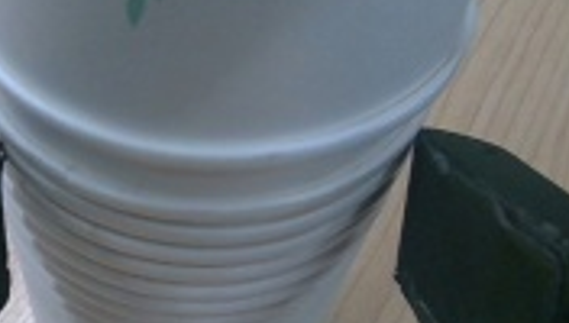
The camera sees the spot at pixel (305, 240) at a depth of 9.1cm.
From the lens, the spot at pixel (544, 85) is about 25.6cm away.
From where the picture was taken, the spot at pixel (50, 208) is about 8.8cm away.
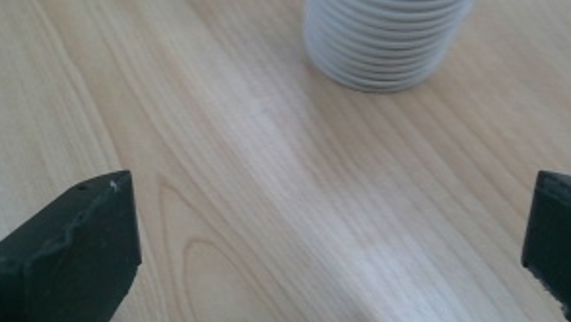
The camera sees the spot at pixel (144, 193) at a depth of 17.7cm.
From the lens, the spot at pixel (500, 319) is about 15.6cm away.
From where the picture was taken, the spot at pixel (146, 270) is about 16.2cm away.
